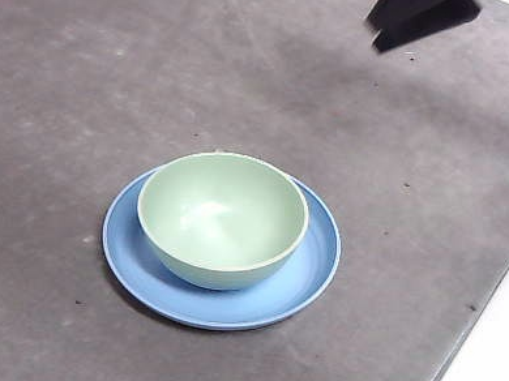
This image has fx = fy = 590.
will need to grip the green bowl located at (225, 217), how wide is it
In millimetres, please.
about 134 millimetres
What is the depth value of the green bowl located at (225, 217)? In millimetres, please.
about 530 millimetres
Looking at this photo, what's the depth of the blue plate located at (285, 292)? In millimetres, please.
about 492 millimetres
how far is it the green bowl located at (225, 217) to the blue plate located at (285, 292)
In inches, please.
about 3.7 inches
